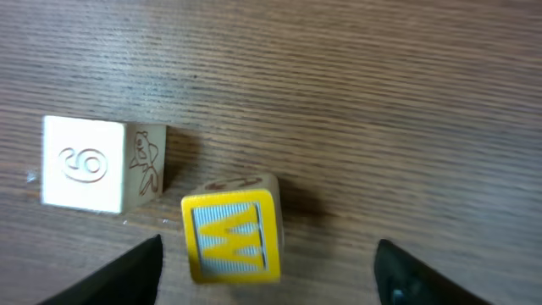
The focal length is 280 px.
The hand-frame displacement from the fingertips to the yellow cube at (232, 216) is 11 mm left, 19 mm up and 5 mm back.
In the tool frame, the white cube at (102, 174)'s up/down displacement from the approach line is 27 mm up.
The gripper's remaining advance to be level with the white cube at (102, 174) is 6 mm.
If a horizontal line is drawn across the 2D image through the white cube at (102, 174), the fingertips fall below it.
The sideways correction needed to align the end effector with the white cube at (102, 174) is 54 mm left.
